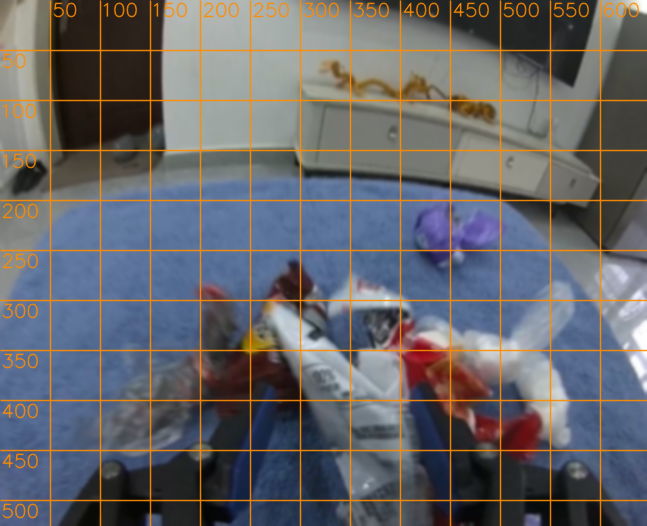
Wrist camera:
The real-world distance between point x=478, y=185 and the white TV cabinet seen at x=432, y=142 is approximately 0.367 m.
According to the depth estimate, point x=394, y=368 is 0.120 m from the camera.
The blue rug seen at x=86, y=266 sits 0.217 m from the camera.
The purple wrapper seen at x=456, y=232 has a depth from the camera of 0.244 m.
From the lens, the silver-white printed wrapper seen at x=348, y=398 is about 0.106 m away.
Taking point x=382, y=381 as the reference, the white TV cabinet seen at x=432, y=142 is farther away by 1.074 m.
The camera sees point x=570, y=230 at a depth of 1.546 m.
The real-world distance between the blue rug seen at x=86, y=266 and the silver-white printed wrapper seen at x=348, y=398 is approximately 0.241 m.
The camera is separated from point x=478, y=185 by 1.377 m.
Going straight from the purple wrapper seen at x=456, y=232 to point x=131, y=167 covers 1.638 m.
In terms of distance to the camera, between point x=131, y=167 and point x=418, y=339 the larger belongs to point x=131, y=167.
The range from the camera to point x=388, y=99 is 1.148 m.
